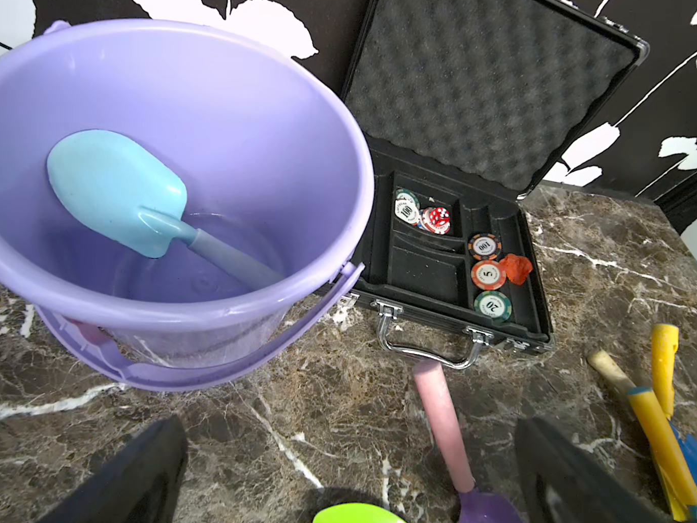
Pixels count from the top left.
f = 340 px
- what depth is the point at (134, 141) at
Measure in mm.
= 258
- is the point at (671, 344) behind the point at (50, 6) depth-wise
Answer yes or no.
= Yes.
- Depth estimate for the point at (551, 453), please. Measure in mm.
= 81
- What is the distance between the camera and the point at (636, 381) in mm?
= 447
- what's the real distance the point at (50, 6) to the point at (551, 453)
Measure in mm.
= 528
